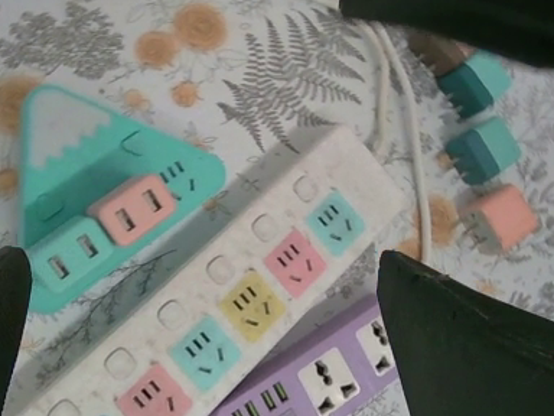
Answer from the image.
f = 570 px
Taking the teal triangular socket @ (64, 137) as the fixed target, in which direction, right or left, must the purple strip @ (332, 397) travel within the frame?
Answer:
left
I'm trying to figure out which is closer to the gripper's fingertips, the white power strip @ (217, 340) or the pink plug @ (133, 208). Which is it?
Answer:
pink plug
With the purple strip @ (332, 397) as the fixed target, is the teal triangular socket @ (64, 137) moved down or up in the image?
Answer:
down
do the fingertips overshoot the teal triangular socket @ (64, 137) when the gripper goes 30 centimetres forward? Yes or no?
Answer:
yes
